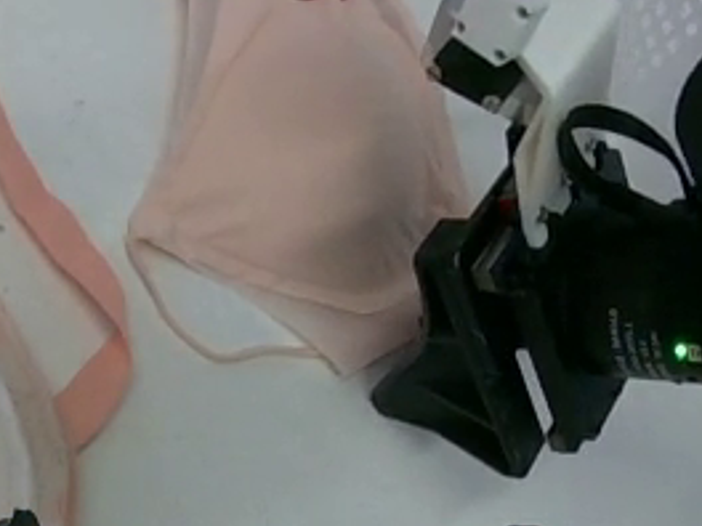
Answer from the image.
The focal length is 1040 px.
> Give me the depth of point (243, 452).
38.7 centimeters
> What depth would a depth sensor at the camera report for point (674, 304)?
31.8 centimeters
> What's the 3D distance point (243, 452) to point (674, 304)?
16.5 centimeters
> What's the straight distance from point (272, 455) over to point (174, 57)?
16.8 centimeters
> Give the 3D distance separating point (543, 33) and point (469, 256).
6.9 centimeters
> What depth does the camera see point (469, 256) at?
33.2 centimeters
